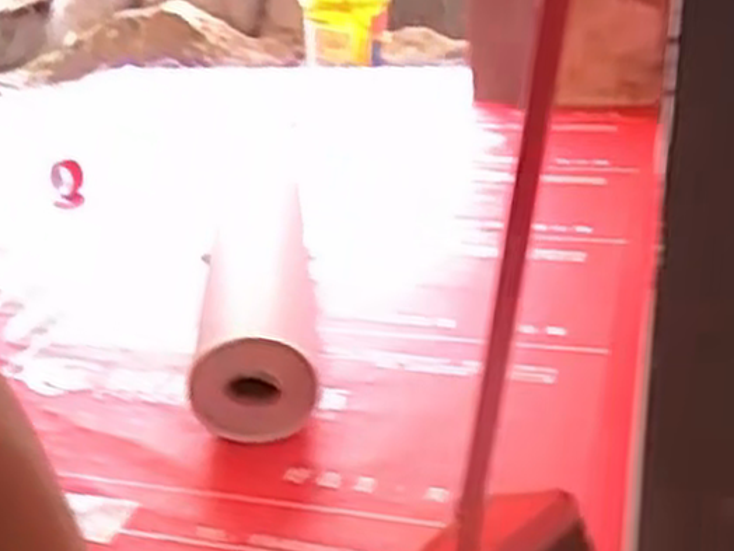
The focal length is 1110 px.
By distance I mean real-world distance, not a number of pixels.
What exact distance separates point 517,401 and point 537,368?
0.08m

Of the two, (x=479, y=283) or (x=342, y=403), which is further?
(x=479, y=283)

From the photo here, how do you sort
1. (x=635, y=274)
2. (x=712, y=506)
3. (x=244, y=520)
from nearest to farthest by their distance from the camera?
(x=712, y=506) → (x=244, y=520) → (x=635, y=274)

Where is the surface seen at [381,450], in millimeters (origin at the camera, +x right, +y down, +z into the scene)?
(17, 218, 1383)

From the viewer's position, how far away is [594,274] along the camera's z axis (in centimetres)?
193.2

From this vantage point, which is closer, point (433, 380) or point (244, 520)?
point (244, 520)

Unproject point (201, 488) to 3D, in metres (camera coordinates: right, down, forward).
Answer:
(-0.198, 0.255, 1.309)

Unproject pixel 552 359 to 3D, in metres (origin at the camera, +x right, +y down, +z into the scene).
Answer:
(0.259, 0.119, 1.596)

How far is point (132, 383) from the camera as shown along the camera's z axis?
63.46 inches

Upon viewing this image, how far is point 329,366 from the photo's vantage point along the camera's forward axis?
1.58m

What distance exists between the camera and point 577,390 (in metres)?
1.57

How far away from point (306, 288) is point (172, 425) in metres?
0.46

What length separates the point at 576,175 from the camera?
2496mm

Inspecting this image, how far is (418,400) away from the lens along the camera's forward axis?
149.6 centimetres

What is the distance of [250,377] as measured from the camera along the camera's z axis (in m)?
1.40

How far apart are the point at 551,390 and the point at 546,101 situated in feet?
2.78

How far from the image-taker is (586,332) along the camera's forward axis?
5.607 ft

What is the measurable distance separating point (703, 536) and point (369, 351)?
110.0 cm

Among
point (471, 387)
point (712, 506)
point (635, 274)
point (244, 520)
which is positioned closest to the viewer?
point (712, 506)

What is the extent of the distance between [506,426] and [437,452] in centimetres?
14.4

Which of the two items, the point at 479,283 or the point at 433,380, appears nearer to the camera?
the point at 433,380

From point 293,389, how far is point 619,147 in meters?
1.50

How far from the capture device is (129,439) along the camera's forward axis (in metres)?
1.41
